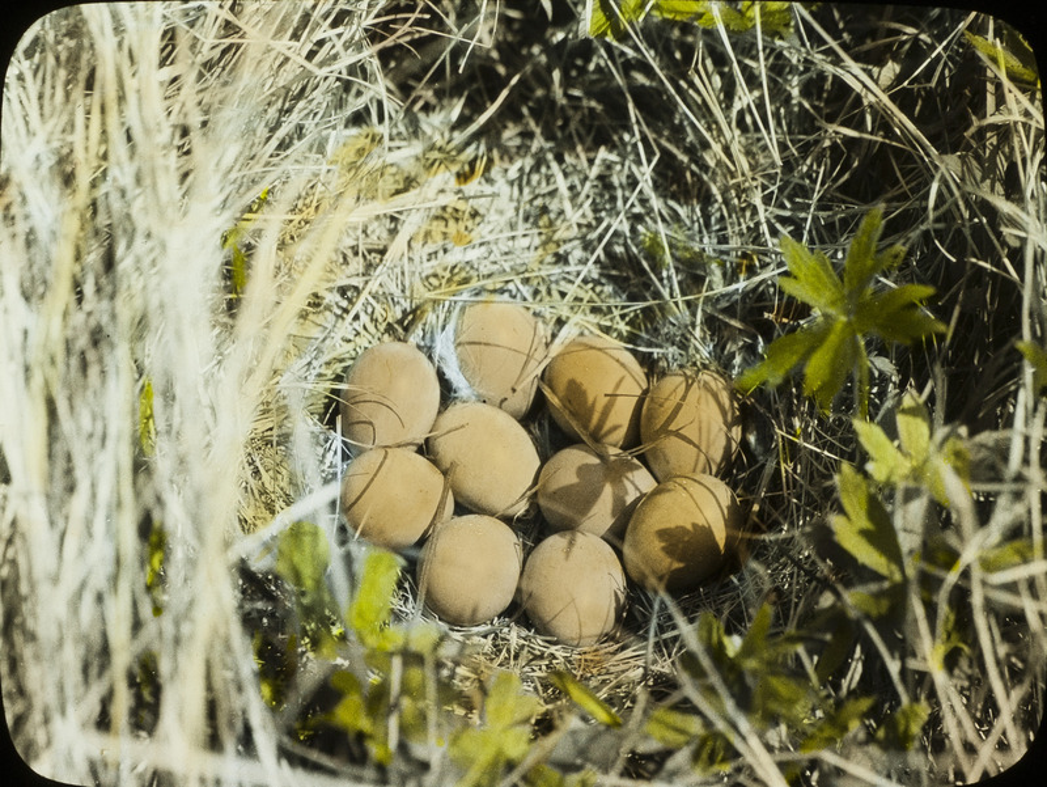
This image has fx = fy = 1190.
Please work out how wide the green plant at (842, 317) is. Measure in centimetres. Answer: 6.4 cm
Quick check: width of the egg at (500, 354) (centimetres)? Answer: 3.3 cm
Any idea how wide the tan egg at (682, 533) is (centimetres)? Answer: 3.5 cm
